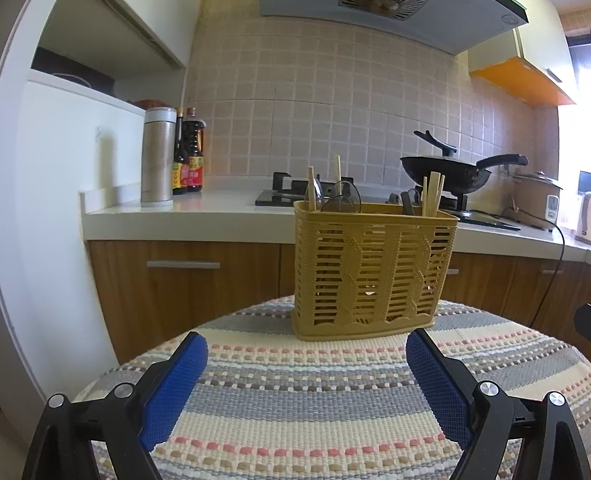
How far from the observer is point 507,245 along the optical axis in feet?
1.591

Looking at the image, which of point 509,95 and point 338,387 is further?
point 509,95

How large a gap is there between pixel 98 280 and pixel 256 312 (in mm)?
379

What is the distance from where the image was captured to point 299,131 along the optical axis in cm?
97.3

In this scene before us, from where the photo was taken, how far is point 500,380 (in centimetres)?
19.8

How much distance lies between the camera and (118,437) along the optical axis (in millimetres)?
44

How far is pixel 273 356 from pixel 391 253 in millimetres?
162

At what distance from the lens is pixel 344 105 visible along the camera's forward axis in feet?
3.138

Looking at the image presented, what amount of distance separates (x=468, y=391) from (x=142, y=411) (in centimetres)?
10.0

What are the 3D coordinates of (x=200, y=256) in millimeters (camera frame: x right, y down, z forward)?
(-166, 28, 455)

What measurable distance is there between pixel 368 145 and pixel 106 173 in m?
0.902

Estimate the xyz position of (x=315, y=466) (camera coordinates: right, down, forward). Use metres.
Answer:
(0.012, 0.156, 0.139)

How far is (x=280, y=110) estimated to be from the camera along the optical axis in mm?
947

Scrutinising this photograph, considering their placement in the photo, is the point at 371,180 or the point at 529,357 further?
the point at 371,180

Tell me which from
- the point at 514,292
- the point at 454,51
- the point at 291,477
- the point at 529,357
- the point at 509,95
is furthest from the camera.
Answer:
the point at 509,95

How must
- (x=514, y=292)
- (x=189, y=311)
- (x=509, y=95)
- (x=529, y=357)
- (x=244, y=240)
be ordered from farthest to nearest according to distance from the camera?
(x=509, y=95) > (x=514, y=292) > (x=189, y=311) > (x=244, y=240) > (x=529, y=357)

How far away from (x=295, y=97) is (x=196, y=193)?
0.522 m

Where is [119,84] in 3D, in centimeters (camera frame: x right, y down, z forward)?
(-73.9, -66.6, 82.0)

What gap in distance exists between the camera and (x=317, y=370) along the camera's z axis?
24.2cm

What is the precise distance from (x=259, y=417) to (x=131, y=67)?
1140 millimetres

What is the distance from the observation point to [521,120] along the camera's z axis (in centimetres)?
98.1

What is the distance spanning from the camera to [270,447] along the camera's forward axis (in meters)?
0.155

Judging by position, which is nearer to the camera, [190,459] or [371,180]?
[190,459]
